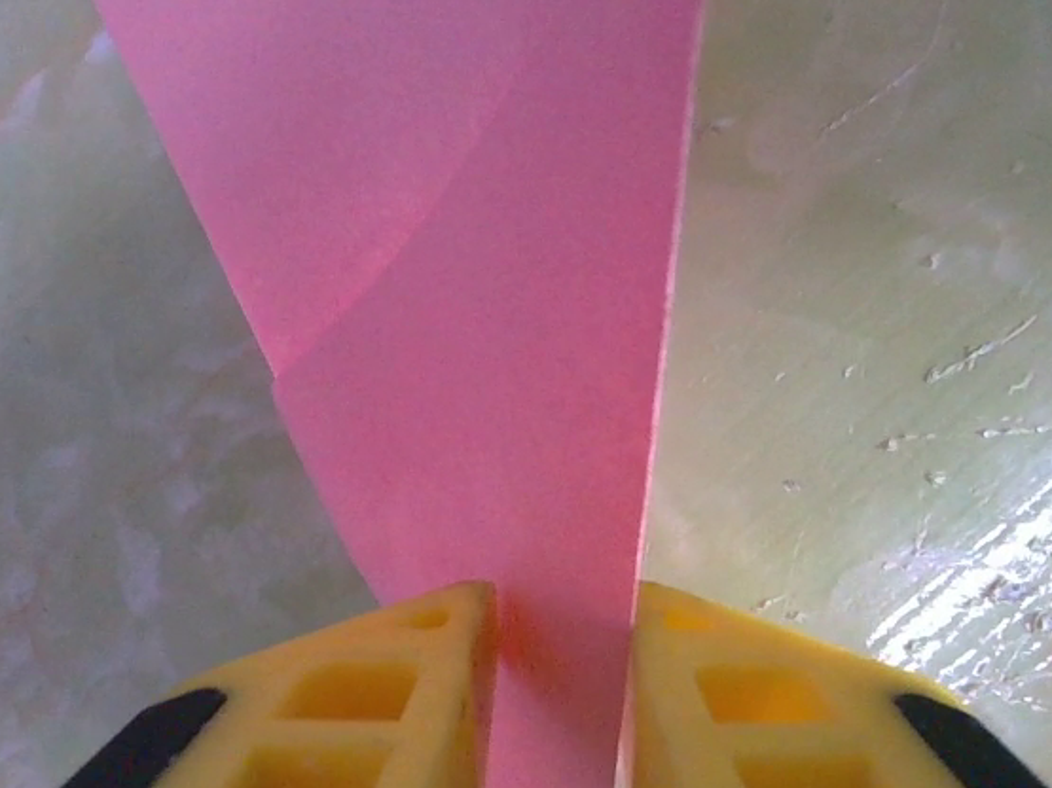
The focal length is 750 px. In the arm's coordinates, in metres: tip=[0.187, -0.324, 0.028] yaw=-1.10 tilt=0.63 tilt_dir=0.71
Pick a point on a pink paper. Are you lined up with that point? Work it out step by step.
Pink paper: pixel (417, 93)
Spot straight below the gripper: (570, 554)
Gap right in the image: about -0.025 m
Gap up in the image: about 0.070 m
Image right, in the arm's axes = (cos(yaw), sin(yaw)) = (cos(-1.10), sin(-1.10)) = (0.454, -0.891)
Image up, in the arm's axes = (-sin(yaw), cos(yaw)) = (0.891, 0.454)
Move = gap right * image right + gap up * image up = -0.025 * (0.454, -0.891) + 0.070 * (0.891, 0.454) = (0.051, 0.054) m
Goal = tip + move = (0.187, -0.324) + (0.051, 0.054) = (0.238, -0.270) m
Distance to move = sqrt(0.051^2 + 0.054^2) = 0.074 m
Lined up (within 0.02 m)? 0.074 >= 0.02, so no
